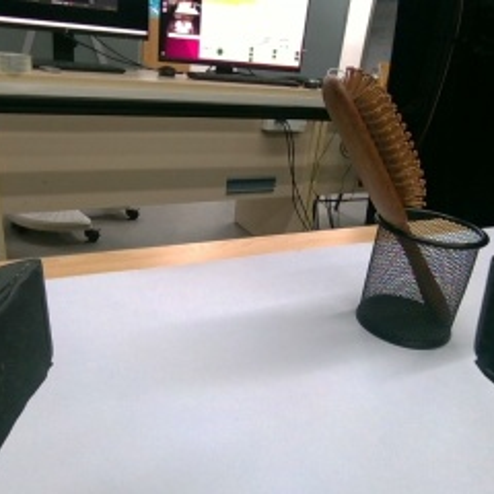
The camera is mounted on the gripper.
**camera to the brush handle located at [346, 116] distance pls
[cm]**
31.5 cm

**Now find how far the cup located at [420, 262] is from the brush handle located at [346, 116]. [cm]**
12.9 cm

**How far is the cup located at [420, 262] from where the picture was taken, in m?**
0.349 m

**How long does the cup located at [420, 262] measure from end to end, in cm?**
12.4 cm

